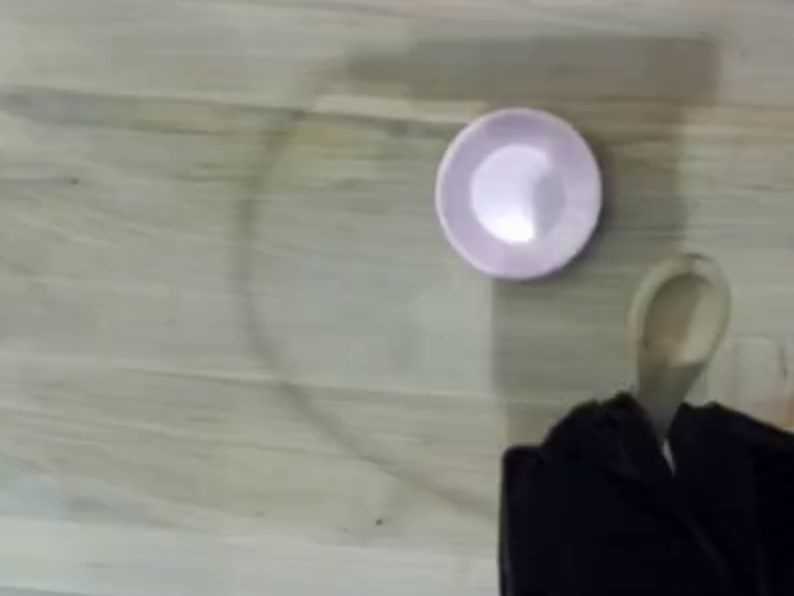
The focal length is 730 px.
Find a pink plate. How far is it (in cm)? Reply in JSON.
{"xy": [521, 185], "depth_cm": 35.0}
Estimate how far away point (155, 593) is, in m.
0.418
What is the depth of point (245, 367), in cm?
38.4
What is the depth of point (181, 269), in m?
0.373
